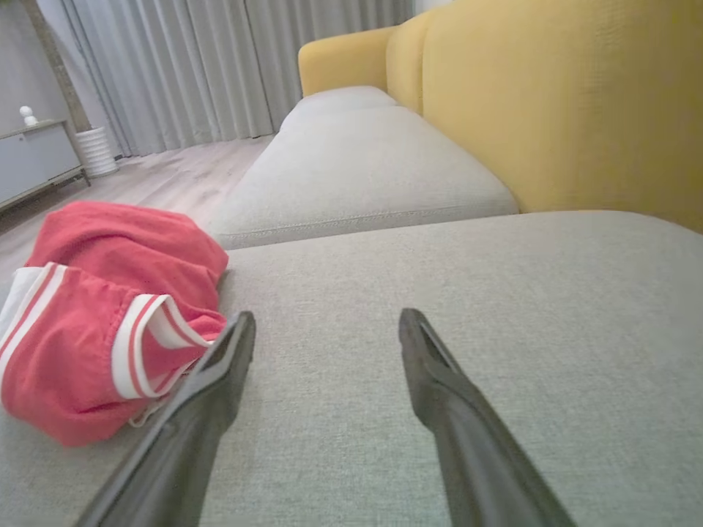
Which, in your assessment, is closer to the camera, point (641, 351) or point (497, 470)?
point (497, 470)

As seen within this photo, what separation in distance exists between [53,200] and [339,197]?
2832 mm

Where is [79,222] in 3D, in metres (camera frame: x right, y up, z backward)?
(-0.183, 0.029, -0.229)

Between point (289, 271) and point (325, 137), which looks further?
point (325, 137)

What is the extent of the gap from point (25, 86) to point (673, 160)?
366.6 centimetres

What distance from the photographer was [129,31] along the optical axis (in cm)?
316.3

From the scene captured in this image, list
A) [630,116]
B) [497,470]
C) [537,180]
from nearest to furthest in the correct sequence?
[497,470] < [630,116] < [537,180]

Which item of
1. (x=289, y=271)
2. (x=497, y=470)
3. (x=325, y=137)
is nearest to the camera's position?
(x=497, y=470)

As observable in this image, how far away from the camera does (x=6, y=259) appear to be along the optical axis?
5.120 feet

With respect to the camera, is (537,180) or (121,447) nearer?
(121,447)

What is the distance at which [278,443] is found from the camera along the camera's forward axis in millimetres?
196

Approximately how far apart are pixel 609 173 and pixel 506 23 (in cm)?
35.8

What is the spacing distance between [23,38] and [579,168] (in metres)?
3.742

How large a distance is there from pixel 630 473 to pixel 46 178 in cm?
308.7

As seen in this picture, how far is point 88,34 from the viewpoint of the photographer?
10.302 ft

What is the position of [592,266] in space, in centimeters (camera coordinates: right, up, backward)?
(21.0, -0.3, -32.9)

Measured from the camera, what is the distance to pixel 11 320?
0.190 m

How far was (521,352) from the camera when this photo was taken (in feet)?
0.797

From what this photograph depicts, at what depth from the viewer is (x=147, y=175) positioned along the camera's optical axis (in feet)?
8.997

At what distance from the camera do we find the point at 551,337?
0.829 feet

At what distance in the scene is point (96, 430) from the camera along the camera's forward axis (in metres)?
0.183

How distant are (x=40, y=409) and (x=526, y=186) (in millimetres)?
685

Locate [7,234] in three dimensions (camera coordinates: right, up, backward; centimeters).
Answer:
(-199.7, 17.8, -191.2)
